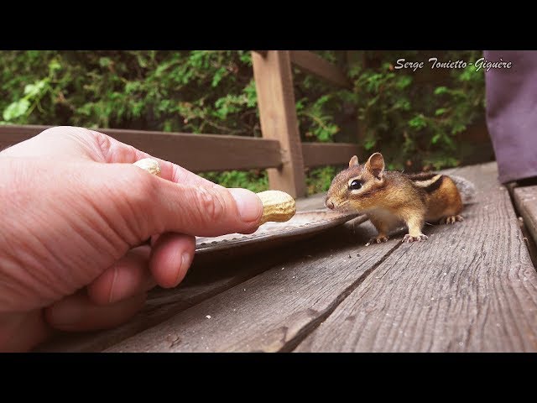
The chipmunk is approximately 2.2 inches in width.
The estimated depth of the chipmunk from the camera is 24.7 inches.
